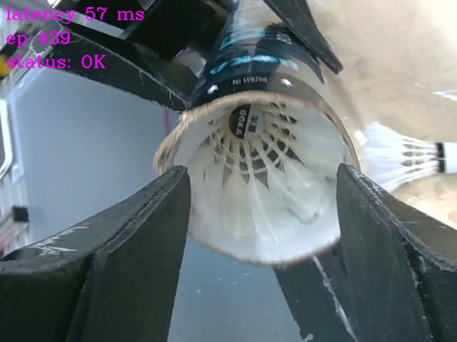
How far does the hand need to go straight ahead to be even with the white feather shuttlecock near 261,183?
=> Roughly 0.8 cm.
